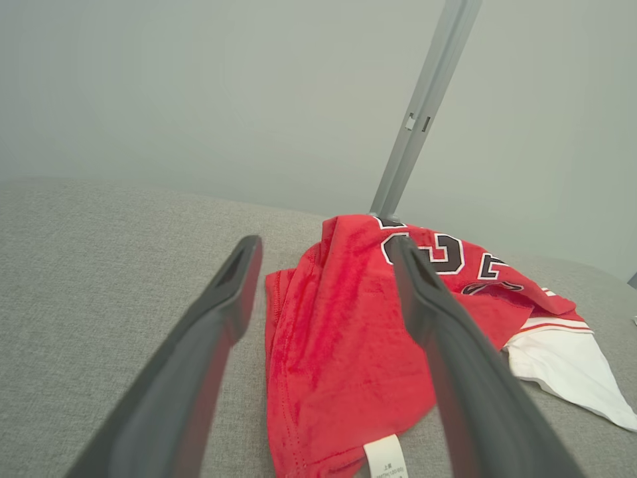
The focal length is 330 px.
Input: In this image, which is closer: the spot at column 461, row 405 or the spot at column 319, row 170? Answer in a sentence.
Output: The spot at column 461, row 405 is nearer.
Input: How far does the spot at column 197, row 345 lie from the point of view of this shot? Tell me briefly.
Output: Roughly 7.1 cm.
Input: Report the depth value at the spot at column 121, row 362. Tell me briefly.
Output: Somewhere near 22.3 cm.
Input: What's the camera's distance to the spot at column 454, row 68? Answer in a sentence.
Output: It's 63.2 cm away.
Input: Depth reading at the spot at column 507, row 200? Tell me briefly.
Output: Somewhere near 83.2 cm.
Input: Between the spot at column 319, row 170 and the spot at column 454, row 68, what's the distance? Tell me briefly.
Output: Roughly 34.2 cm.
